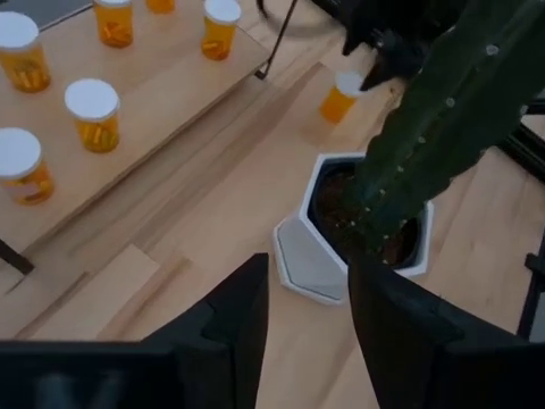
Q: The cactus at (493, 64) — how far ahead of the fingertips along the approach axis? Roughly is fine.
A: 4 inches forward.
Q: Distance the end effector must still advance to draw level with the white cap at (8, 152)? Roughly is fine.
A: Approx. 8 inches.
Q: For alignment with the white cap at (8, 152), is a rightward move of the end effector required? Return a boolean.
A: False
